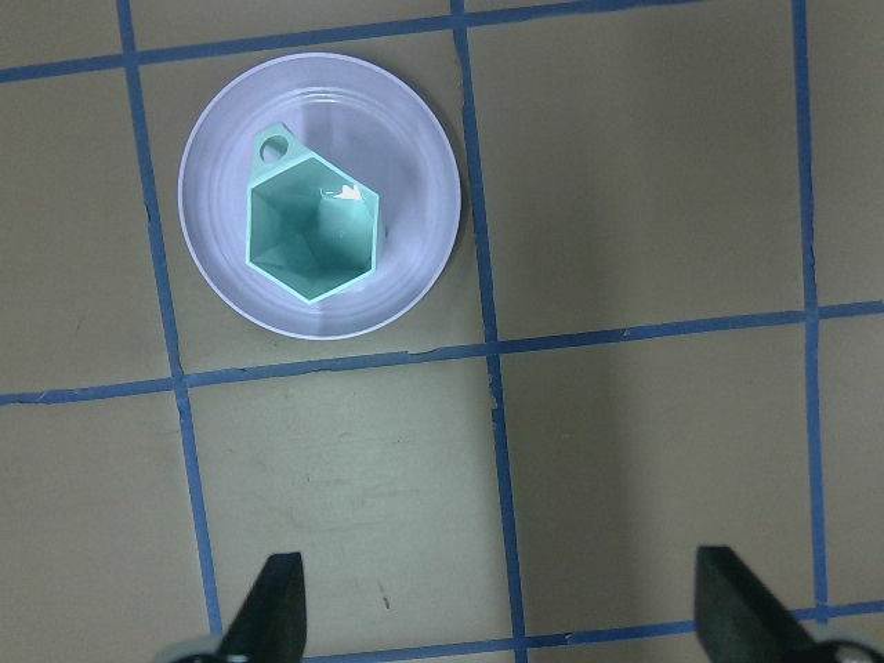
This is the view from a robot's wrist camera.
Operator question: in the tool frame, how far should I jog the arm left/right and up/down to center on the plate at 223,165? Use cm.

17.7 cm to the left; 14.5 cm up

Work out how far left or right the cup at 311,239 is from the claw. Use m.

0.115 m to the left

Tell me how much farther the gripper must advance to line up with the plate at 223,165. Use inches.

12.7 in

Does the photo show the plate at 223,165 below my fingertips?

no

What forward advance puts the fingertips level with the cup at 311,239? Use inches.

12.9 in

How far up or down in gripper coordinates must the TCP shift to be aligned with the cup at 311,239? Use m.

0.091 m up

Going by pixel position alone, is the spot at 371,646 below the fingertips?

yes

